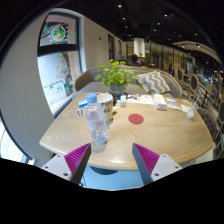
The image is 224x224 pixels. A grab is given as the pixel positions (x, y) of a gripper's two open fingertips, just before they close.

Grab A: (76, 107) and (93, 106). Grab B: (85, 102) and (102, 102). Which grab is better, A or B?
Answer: B

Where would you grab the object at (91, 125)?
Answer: [[83, 105], [101, 104]]

